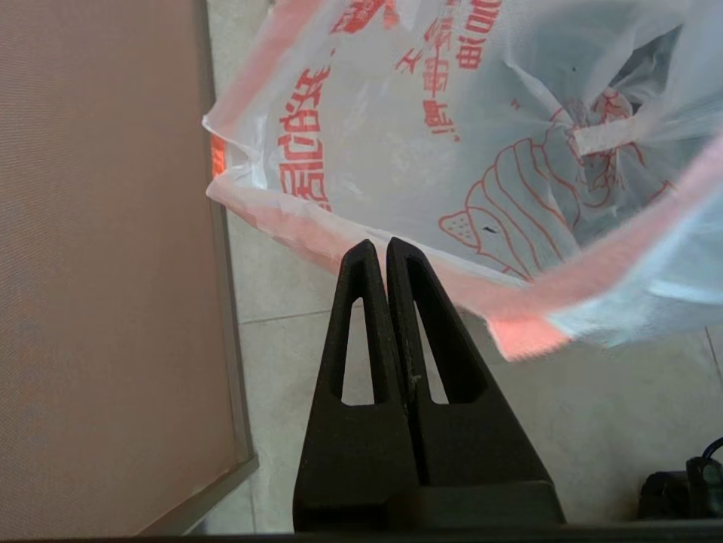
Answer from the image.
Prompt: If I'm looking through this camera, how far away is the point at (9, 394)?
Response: I'd say 24.3 cm.

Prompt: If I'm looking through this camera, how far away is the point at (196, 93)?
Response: I'd say 64.8 cm.

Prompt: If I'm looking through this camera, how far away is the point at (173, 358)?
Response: I'd say 43.0 cm.

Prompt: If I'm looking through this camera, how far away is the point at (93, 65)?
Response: I'd say 37.1 cm.

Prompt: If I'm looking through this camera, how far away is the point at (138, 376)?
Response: I'd say 36.5 cm.

